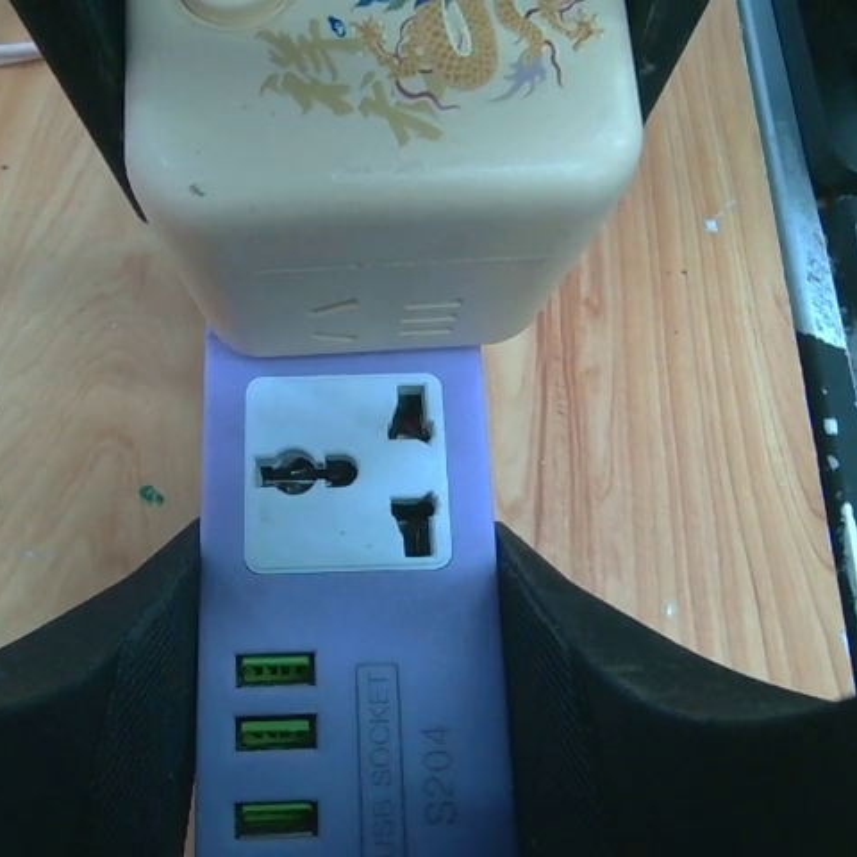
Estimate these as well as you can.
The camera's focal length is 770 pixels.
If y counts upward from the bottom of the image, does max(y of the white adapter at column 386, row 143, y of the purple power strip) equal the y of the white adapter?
yes
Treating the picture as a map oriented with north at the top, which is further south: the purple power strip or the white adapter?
the purple power strip
